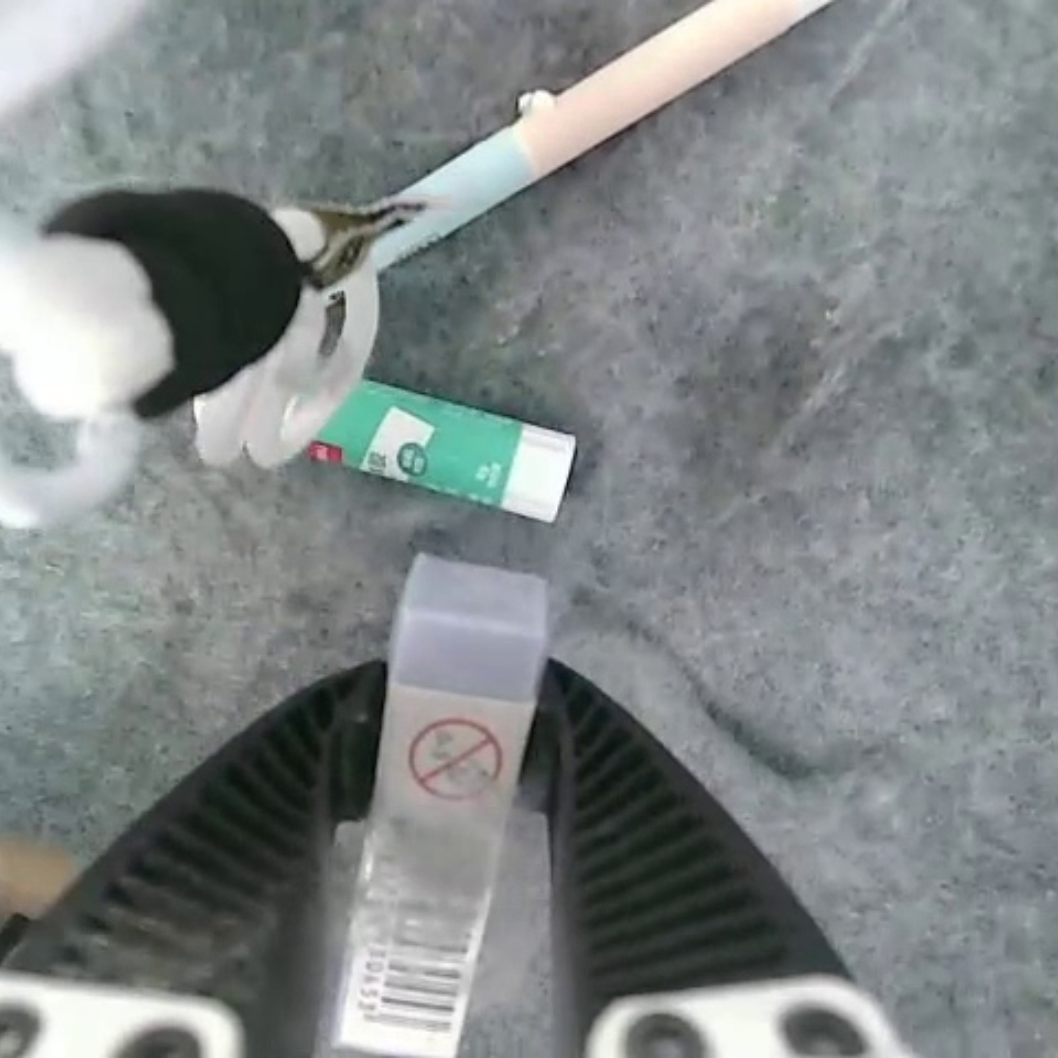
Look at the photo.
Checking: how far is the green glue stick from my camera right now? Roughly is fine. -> Approx. 21 centimetres
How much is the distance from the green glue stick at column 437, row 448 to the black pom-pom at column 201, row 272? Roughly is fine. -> Approx. 10 centimetres
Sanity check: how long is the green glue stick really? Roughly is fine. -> Approx. 5 centimetres
